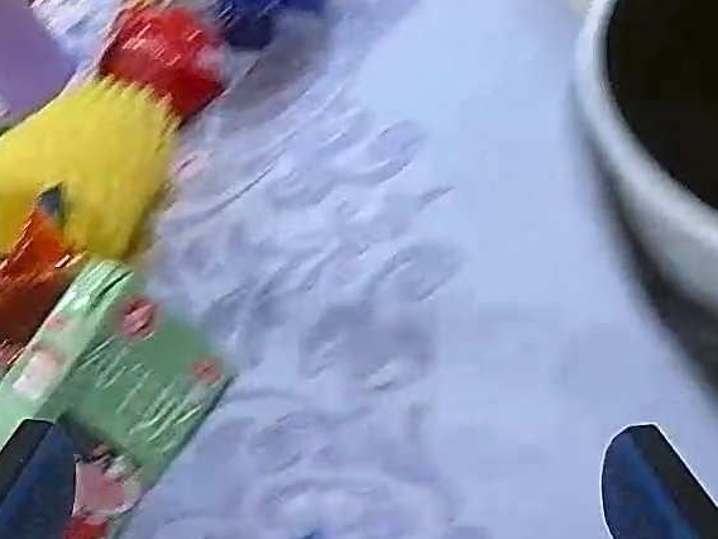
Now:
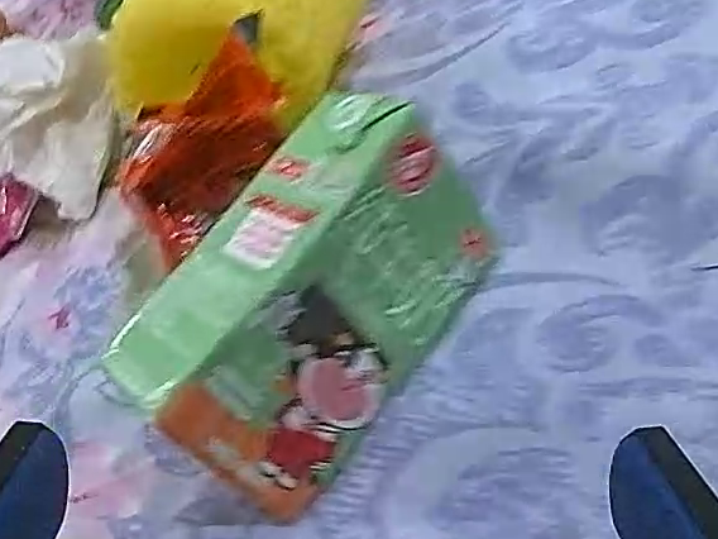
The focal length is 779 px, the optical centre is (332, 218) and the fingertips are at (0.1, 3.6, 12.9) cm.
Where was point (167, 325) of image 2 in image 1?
out of view
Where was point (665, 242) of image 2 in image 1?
[355, 364]
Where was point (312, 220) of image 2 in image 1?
[62, 366]
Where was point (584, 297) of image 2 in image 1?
[288, 411]
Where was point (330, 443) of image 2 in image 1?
[102, 525]
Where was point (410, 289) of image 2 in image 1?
[153, 409]
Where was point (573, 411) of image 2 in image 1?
[263, 505]
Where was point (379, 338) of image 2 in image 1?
[130, 447]
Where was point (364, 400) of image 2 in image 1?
[124, 493]
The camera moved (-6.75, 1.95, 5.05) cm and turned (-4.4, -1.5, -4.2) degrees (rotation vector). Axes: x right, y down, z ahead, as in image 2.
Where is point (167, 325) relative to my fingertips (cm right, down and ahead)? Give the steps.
Match in image 1: out of view, so can't triangulate
Estimated depth ≈ 15.6 cm
Right of the camera = (x - centre x) × depth / focal length = (167 - 332) × 15.6 / 779 = -3.3 cm
Down from the camera = (y - centre y) × depth / focal length = (325 - 218) × 15.6 / 779 = 2.1 cm
Offset = (right, down, depth) - fingertips = (-3.3, 2.1, 15.6) - (0.1, 3.6, 12.9) = (-3.4, -1.5, 2.7) cm
If I closed now, would that point be between the fingertips? no
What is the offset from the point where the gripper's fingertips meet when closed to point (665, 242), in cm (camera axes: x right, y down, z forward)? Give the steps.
Match in image 1: (355, 364)
Lens distortion: too large to triangulate
Estimated depth ≈ 16.4 cm
Right of the camera ≈ 7.5 cm
Down from the camera ≈ 0.5 cm
Offset = (right, down, depth) - fingertips = (7.5, 0.5, 16.4) - (0.1, 3.6, 12.9) = (7.4, -3.1, 3.5) cm
If I closed now, would that point be between the fingertips? no
